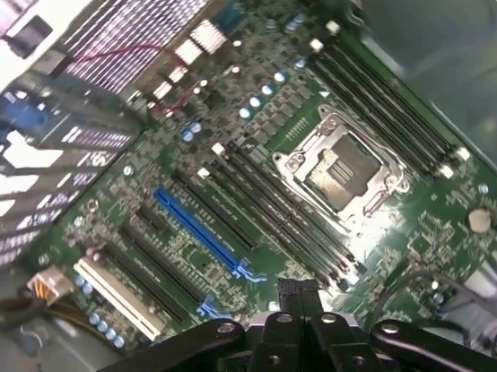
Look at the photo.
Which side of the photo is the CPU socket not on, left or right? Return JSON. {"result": "left"}
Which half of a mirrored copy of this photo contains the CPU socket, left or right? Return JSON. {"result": "left"}
